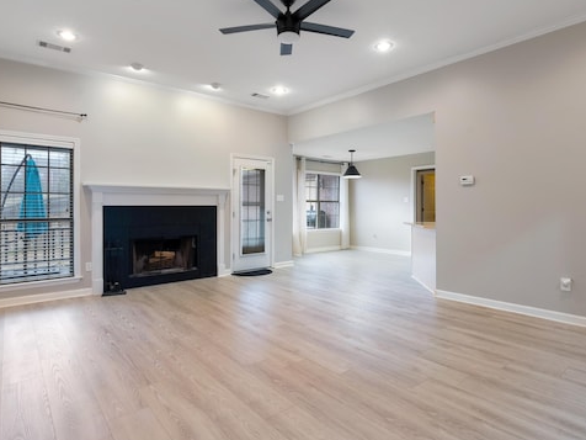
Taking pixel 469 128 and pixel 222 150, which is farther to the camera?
pixel 222 150

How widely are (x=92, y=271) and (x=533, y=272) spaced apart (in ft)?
17.7

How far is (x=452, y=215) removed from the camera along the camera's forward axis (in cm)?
441

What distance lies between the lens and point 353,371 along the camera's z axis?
2.58m

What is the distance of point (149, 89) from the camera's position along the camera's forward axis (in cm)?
531

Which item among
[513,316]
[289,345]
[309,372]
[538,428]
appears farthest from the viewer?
[513,316]

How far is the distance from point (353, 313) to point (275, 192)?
3.35 meters

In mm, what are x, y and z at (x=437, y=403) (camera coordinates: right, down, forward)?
(870, 1100, 2154)

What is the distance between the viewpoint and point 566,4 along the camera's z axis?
3.13 m

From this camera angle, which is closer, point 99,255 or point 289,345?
point 289,345

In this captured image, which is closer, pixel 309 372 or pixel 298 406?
pixel 298 406

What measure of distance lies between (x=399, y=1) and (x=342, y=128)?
2.71 meters

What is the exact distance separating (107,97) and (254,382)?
4.42m

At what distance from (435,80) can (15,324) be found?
18.0 feet

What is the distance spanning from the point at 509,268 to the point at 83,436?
408 centimetres

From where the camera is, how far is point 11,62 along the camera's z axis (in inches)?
170

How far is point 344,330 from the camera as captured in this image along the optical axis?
3406 mm

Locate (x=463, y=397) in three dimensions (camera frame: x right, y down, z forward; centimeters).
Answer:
(106, 109, 221)

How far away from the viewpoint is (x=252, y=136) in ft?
21.2

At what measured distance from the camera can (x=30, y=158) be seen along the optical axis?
4468 millimetres

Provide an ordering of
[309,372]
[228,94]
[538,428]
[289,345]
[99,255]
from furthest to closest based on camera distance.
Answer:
[228,94] > [99,255] > [289,345] > [309,372] > [538,428]

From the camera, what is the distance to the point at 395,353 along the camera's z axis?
288cm

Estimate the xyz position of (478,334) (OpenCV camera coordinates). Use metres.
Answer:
(1.70, 1.05, 3.27)
